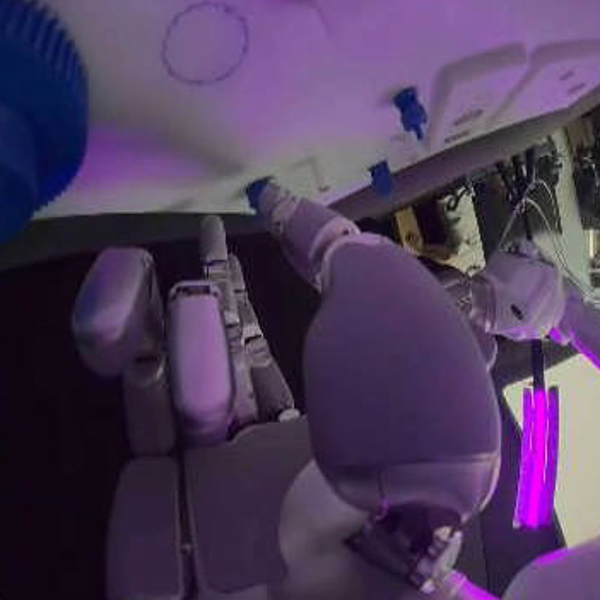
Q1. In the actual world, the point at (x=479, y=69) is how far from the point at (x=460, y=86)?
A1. 1.3 centimeters.

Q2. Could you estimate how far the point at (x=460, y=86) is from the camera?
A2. 7.9 centimeters.

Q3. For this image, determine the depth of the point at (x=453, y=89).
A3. 8.2 centimeters.

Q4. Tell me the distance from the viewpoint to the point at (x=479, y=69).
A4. 6.9 centimeters.

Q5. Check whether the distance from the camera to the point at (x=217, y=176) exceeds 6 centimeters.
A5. Yep.

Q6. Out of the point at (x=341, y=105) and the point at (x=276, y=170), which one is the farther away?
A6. The point at (x=276, y=170).

